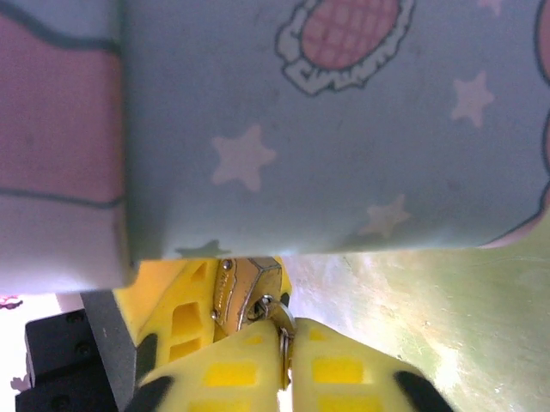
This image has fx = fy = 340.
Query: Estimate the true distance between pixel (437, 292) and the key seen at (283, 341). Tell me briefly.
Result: Estimated: 0.052 m.
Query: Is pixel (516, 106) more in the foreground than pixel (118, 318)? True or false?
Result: True
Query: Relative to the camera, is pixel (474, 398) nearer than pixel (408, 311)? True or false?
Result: True
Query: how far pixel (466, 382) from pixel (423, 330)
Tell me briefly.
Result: About 0.019 m.
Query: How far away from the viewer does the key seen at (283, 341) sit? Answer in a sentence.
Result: The camera is 0.078 m from the key seen at (283, 341).
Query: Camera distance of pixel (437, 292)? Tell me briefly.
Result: Looks like 0.100 m.
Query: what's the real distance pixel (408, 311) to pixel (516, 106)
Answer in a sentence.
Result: It comes to 0.083 m.
